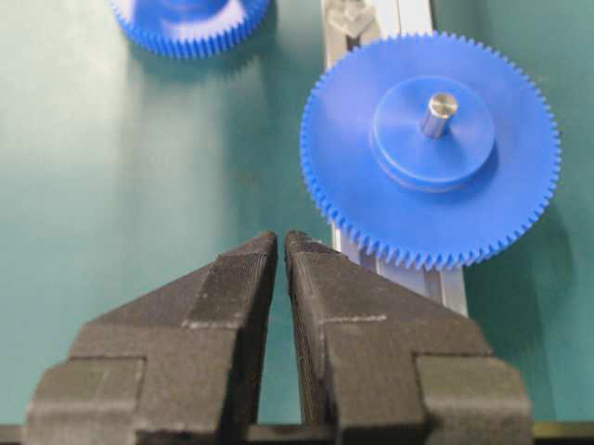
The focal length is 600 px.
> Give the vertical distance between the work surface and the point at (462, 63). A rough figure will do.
Its height is 2 inches.
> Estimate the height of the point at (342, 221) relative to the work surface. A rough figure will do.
It's 2 inches up.
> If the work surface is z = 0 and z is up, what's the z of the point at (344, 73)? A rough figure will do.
Its height is 2 inches.
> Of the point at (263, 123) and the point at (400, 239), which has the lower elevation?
It's the point at (263, 123).
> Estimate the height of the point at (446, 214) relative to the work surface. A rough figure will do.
It's 2 inches up.
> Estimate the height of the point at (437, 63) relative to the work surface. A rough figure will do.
Its height is 2 inches.
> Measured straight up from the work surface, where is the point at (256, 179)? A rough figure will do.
Its height is 0 inches.
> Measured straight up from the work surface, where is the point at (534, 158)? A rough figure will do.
It's 2 inches up.
